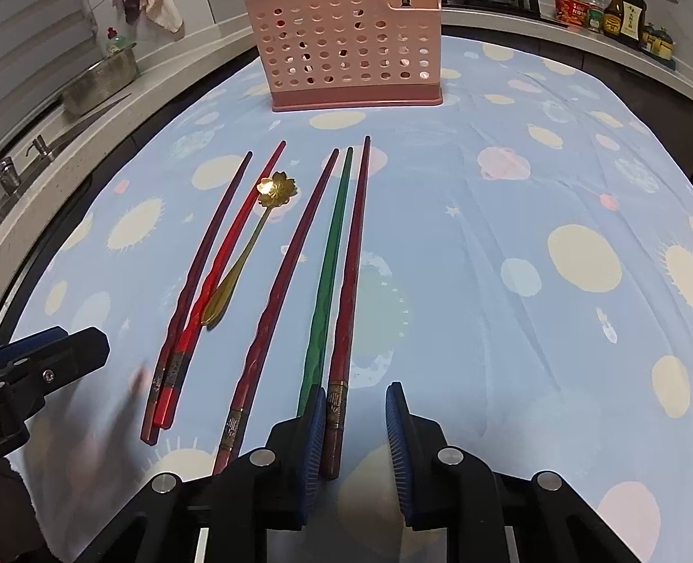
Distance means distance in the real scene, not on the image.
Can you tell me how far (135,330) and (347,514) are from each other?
0.522 feet

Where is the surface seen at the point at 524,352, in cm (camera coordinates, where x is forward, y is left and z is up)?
(12.9, -8.0, -3.0)

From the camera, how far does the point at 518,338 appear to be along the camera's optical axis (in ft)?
0.438

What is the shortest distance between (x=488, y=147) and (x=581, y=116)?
0.604ft

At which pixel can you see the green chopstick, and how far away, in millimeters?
(332, 266), 174 millimeters

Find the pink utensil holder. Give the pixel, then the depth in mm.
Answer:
(350, 44), 252 mm

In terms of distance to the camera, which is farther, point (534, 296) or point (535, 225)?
point (535, 225)

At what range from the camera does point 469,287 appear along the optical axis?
15.4cm

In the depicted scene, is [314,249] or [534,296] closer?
[534,296]

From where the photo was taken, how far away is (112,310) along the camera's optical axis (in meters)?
0.184

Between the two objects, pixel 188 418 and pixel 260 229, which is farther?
pixel 260 229

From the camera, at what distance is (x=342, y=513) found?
3.94 inches

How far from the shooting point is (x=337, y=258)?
0.579 feet

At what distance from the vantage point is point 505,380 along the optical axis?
12.3 centimetres

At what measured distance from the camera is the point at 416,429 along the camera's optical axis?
0.283 ft

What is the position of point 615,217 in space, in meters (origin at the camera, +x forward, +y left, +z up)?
(0.172, -0.189, 0.052)

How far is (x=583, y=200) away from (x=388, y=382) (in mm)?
190

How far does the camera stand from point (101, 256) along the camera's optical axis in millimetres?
227

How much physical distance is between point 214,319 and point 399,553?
14.2 centimetres

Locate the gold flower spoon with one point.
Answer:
(276,190)
